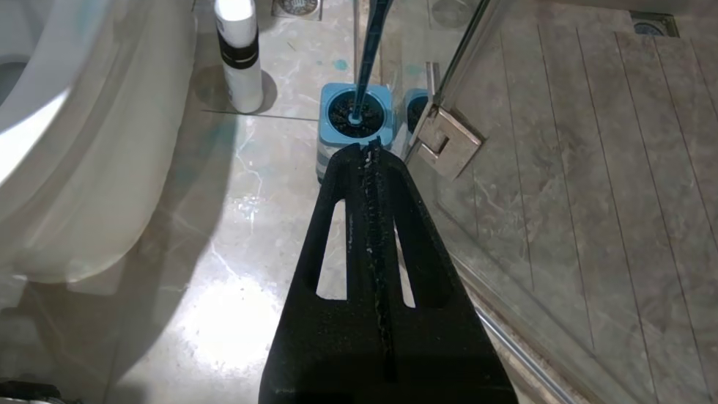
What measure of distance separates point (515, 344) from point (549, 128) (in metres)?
0.419

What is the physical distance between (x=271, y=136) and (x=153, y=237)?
260 mm

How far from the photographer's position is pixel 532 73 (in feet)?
3.099

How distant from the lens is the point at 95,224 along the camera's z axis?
0.564 m

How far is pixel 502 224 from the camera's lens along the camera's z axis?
776mm

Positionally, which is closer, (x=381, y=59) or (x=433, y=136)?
(x=433, y=136)

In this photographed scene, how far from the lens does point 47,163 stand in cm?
35.5

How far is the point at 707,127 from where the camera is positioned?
0.936m

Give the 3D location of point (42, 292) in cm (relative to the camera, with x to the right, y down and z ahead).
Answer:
(-47.4, 13.5, 66.8)

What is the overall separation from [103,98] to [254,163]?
37.8 cm

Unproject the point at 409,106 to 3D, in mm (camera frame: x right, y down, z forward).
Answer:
(58, -113, 562)

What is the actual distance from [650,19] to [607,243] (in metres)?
0.587

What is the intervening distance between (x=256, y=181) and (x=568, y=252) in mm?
511

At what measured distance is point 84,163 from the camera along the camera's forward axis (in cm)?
45.3

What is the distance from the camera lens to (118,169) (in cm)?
58.5

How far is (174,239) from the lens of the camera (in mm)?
724

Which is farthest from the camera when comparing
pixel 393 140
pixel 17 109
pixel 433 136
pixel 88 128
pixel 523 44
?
pixel 523 44

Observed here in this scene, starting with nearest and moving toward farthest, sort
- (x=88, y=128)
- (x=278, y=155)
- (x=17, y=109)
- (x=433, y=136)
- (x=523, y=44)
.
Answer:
1. (x=17, y=109)
2. (x=88, y=128)
3. (x=433, y=136)
4. (x=278, y=155)
5. (x=523, y=44)

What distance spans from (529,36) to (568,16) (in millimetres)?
120

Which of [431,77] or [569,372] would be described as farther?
[569,372]

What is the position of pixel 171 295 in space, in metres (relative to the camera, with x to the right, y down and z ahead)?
(-0.284, 0.141, 0.693)

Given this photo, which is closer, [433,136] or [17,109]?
[17,109]

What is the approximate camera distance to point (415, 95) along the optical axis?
542 mm
